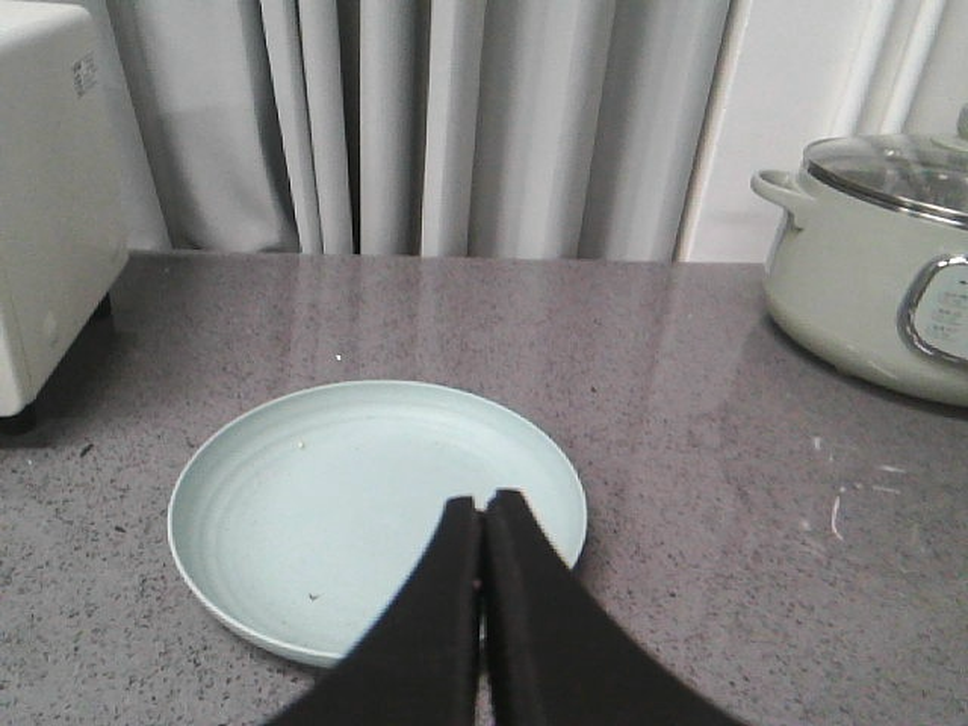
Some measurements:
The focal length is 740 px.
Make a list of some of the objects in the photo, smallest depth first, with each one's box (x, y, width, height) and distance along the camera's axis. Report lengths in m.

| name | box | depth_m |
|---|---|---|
| light green plate | [168, 381, 419, 285] | 0.376 |
| white appliance | [0, 2, 127, 415] | 0.436 |
| slow cooker | [752, 106, 216, 299] | 0.517 |
| gray curtain | [107, 0, 622, 260] | 0.678 |

